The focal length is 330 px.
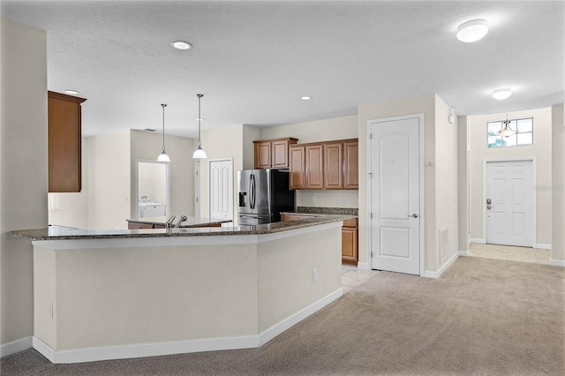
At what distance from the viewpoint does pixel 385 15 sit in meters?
2.52

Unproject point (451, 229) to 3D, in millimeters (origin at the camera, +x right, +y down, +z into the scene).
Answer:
(2878, 699, 5695)

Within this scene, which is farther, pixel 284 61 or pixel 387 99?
pixel 387 99

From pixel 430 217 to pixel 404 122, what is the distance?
4.72 ft

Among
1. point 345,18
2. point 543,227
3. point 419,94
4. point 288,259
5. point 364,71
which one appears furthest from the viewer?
point 543,227

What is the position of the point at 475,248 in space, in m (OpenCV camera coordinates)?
(4.12, 1.29, 7.15)

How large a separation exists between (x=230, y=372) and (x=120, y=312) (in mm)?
947

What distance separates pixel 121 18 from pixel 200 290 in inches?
86.3

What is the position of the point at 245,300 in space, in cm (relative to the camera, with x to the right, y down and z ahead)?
(-29, 91, 269)

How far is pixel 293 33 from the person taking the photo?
2.80m

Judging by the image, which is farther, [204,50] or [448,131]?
[448,131]

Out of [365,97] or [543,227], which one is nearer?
[365,97]

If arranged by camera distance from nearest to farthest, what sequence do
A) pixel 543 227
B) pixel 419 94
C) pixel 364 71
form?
pixel 364 71, pixel 419 94, pixel 543 227

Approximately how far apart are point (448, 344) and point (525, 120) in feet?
20.8

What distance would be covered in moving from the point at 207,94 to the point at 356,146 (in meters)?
2.63

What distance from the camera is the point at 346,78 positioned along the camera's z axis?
404 cm

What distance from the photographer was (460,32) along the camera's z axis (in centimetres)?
270

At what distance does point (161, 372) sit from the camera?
2.30 metres

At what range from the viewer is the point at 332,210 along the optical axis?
640 centimetres

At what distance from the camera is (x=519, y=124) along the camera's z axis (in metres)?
7.13

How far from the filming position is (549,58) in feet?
11.2

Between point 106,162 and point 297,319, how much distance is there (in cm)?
673

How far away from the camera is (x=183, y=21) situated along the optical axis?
2.61 m
